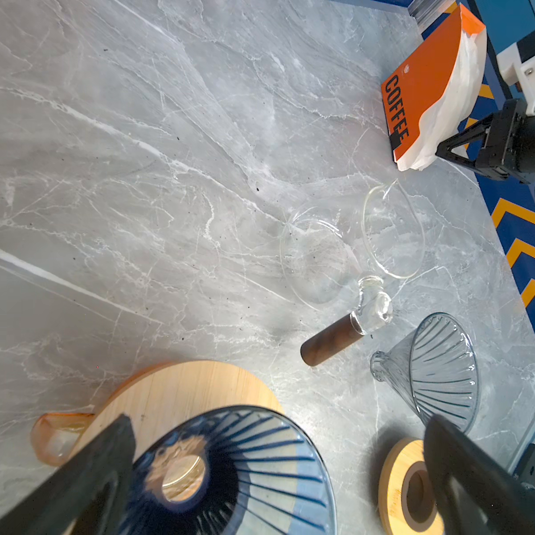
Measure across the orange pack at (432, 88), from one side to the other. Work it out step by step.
Real size ≈ 11.5 cm
Edges: (403, 63), (466, 118)
Size in pixels = √((466 − 403)² + (118 − 63)²) = 84 px
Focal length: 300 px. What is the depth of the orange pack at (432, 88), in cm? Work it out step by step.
Distance from the camera = focal length × real size ÷ size in pixels = 300 × 11.5 ÷ 84 = 41.1 cm
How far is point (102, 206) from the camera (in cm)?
24.3
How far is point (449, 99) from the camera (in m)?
0.379
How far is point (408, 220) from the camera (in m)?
0.442
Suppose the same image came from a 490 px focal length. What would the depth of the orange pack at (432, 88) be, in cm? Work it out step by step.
Distance from the camera = focal length × real size ÷ size in pixels = 490 × 11.5 ÷ 84 = 67.1 cm
